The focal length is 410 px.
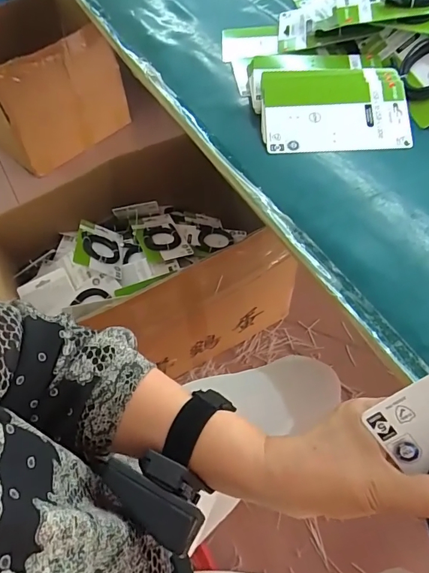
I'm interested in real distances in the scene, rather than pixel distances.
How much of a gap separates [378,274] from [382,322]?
5.9 centimetres

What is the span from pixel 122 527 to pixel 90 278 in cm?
63.4

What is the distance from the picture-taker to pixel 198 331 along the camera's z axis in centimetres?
95.3

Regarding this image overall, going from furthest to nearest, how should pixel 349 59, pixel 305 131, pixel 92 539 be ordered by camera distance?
pixel 349 59, pixel 305 131, pixel 92 539

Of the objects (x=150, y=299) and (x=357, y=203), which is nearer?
(x=357, y=203)

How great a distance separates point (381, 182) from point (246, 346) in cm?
76.2

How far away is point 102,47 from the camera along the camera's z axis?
56.90 inches

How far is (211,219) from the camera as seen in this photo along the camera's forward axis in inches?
42.41

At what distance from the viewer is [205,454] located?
0.904 ft

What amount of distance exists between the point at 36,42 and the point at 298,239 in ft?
5.046

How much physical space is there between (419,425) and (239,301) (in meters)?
0.714

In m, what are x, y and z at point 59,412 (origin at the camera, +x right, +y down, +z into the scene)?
(-0.113, 0.091, 0.299)

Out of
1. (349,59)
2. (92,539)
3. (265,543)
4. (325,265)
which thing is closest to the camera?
(92,539)

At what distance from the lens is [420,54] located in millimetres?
576

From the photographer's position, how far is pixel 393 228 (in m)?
0.453

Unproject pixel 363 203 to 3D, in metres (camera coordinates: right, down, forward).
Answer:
(0.172, -0.096, 0.476)

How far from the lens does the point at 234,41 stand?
70.3cm

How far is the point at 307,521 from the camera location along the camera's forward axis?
0.927 meters

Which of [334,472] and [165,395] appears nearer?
[334,472]

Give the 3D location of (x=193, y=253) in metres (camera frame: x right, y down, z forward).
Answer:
(-0.047, -0.073, 0.909)

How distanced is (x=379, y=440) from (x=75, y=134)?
1.635 metres

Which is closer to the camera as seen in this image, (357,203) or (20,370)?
(20,370)

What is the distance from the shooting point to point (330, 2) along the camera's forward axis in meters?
0.663
